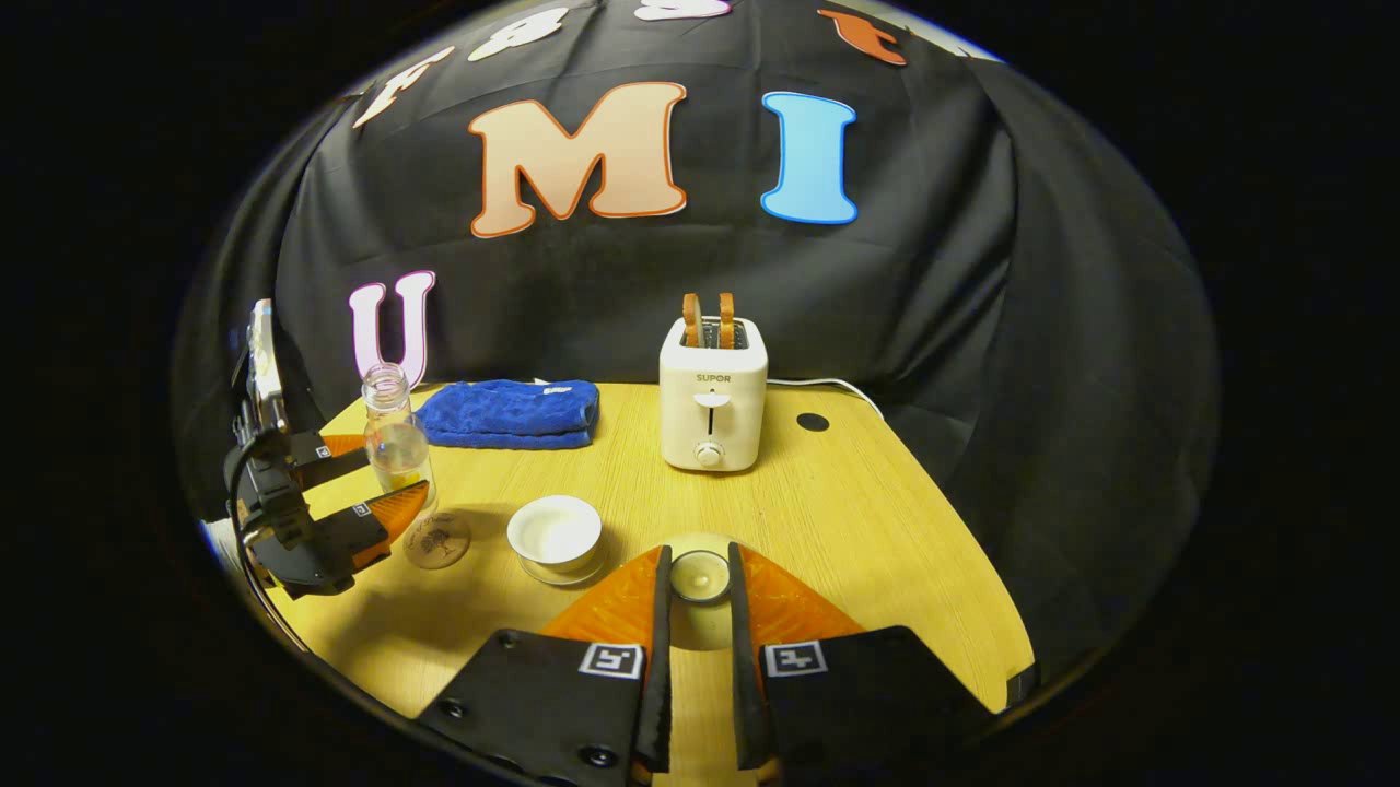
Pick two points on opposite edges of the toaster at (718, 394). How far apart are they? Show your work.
Actual size ≈ 11.9 cm
Opposite edges: (660, 394), (765, 394)
Size in pixels = 765 − 660 = 105 px
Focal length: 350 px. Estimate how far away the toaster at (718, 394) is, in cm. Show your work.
Distance = focal length × actual size / size in pixels = 350 × 11.9 / 105 = 39.7 cm
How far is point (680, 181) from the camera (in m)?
0.465
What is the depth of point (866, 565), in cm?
29.4
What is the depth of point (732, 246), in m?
0.534
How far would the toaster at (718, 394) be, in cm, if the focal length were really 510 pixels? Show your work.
Distance = focal length × actual size / size in pixels = 510 × 11.9 / 105 = 57.8 cm
